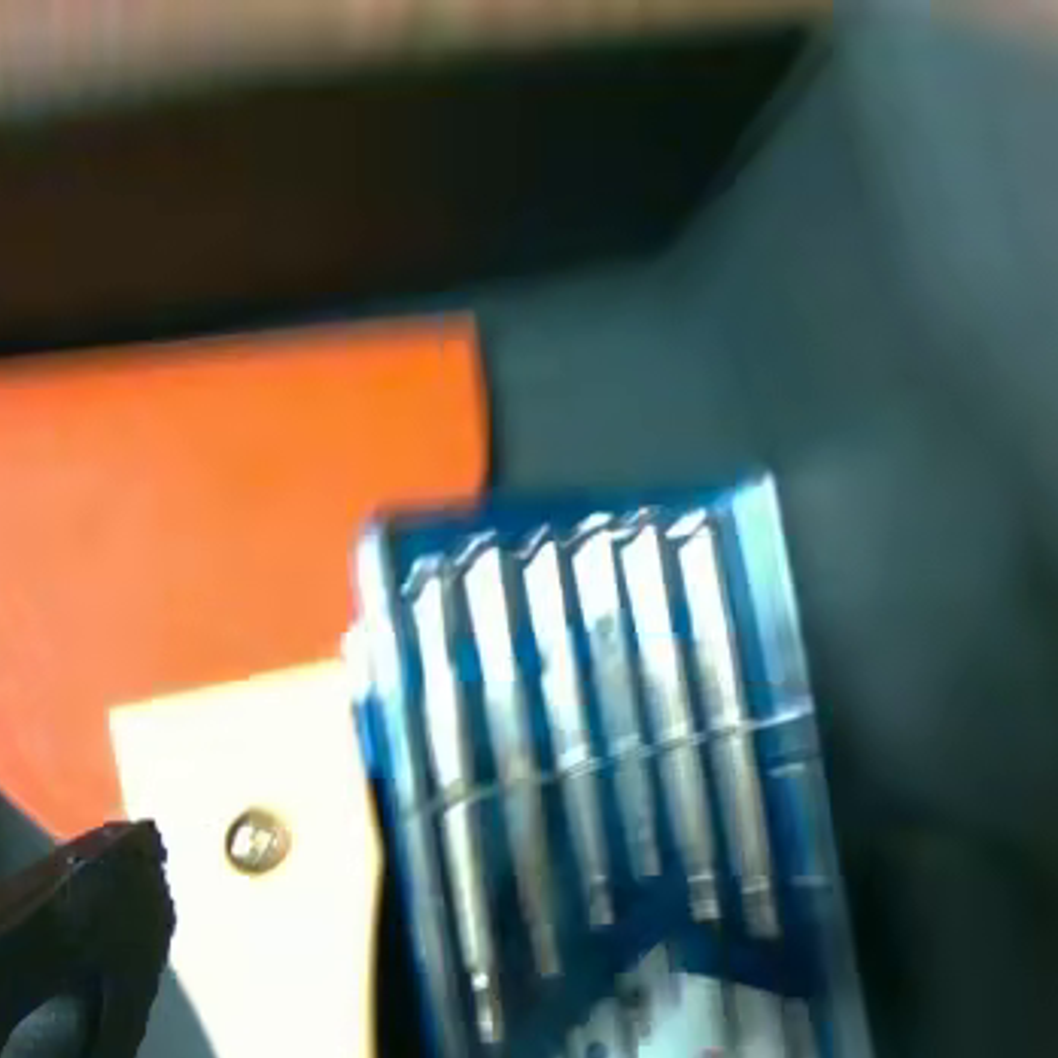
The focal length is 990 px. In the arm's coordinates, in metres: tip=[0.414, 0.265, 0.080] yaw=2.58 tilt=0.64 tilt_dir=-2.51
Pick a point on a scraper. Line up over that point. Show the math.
Scraper: pixel (150, 521)
Spot straight below the gripper: (506, 812)
Offset right in the image ≈ -0.061 m
Offset up in the image ≈ 0.049 m
Image right, in the arm's axes = (cos(yaw), sin(yaw)) = (cos(2.58), sin(2.58)) = (-0.846, 0.533)
Image up, in the arm's axes = (-sin(yaw), cos(yaw)) = (-0.533, -0.846)
Move = offset right * image right + offset up * image up = -0.061 * (-0.846, 0.533) + 0.049 * (-0.533, -0.846) = (0.025, -0.074) m
Goal = tip + move = (0.414, 0.265) + (0.025, -0.074) = (0.439, 0.191) m
Length of the move = sqrt(0.025^2 + (-0.074)^2) = 0.078 m
Lined up to begin with (within 0.02 m)? 0.078 >= 0.02, so no
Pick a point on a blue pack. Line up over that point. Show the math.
Blue pack: pixel (591, 758)
Spot straight below the gripper: (506, 812)
Offset right in the image ≈ 0.014 m
Offset up in the image ≈ 0.009 m
Image right, in the arm's axes = (cos(yaw), sin(yaw)) = (cos(2.58), sin(2.58)) = (-0.846, 0.533)
Image up, in the arm's axes = (-sin(yaw), cos(yaw)) = (-0.533, -0.846)
Move = offset right * image right + offset up * image up = 0.014 * (-0.846, 0.533) + 0.009 * (-0.533, -0.846) = (-0.017, 0.000) m
Goal = tip + move = (0.414, 0.265) + (-0.017, 0.000) = (0.397, 0.265) m
Length of the move = sqrt((-0.017)^2 + 0.000^2) = 0.017 m
Lined up to begin with (within 0.02 m)? 0.017 < 0.02, so yes
